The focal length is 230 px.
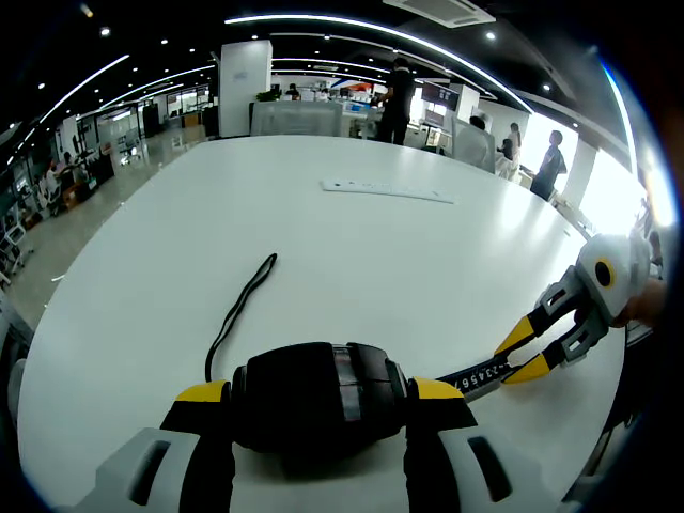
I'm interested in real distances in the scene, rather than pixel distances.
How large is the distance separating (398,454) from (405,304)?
0.14 metres

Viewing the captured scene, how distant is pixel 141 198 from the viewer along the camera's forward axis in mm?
347

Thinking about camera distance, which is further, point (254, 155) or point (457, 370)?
point (254, 155)

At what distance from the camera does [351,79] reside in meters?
3.88

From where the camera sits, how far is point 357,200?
0.37 metres

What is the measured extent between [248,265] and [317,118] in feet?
3.59

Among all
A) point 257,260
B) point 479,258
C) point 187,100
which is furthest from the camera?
point 187,100

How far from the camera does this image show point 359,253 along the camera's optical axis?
10.34 inches

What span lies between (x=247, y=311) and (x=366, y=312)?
0.11 metres

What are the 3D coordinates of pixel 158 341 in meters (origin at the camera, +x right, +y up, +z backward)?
(-0.152, -0.063, -0.153)

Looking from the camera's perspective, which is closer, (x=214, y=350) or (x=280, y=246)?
(x=214, y=350)

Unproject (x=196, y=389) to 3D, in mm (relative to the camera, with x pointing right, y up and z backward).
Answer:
(-62, -55, -81)

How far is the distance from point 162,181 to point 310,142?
0.48 meters

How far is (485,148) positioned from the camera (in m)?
1.10

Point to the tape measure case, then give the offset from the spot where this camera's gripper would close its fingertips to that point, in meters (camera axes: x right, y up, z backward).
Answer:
[316, 398], offset (-0.008, 0.014, 0.045)

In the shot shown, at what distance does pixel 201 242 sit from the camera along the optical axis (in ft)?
0.83

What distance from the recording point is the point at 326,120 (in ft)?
3.29

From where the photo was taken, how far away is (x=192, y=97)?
338.0 cm
